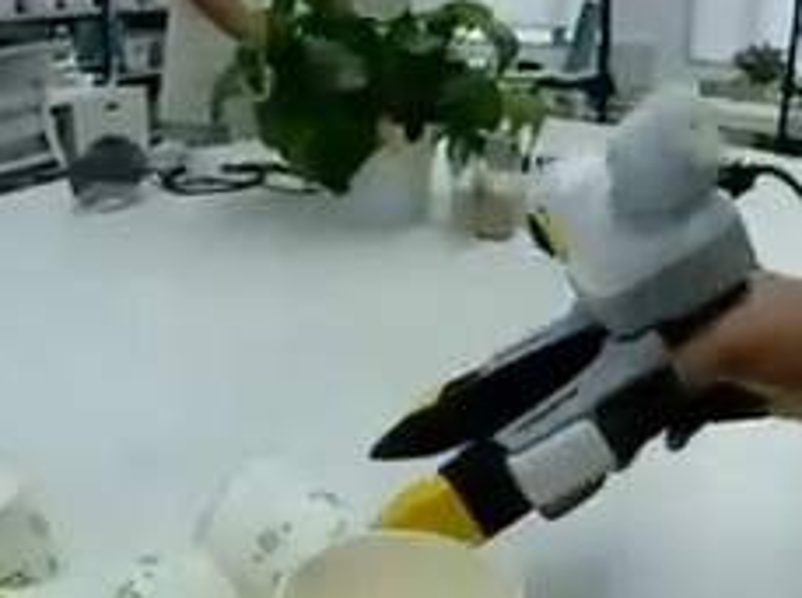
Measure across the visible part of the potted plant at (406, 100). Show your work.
Actual size ≈ 30.3 cm
Endpoints: (271, 7), (482, 152)
Size in pixels = sqrt((482 - 271)^2 + (152 - 7)^2) = 256 px
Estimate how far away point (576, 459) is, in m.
0.254
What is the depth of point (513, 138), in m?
0.853
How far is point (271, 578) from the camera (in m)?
0.279
